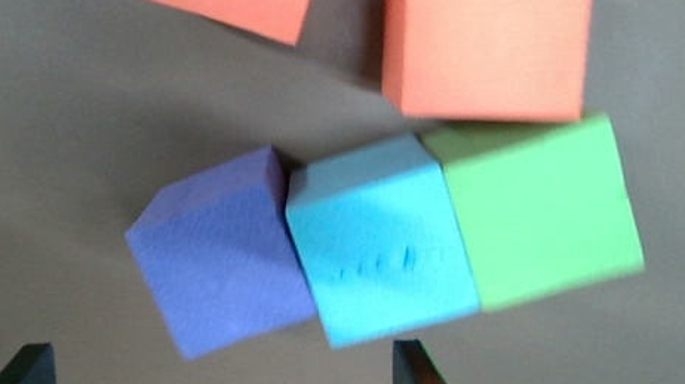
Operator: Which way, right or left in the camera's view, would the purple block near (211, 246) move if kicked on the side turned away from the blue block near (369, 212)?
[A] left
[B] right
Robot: B
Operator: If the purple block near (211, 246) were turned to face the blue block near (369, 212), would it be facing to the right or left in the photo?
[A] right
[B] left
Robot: A
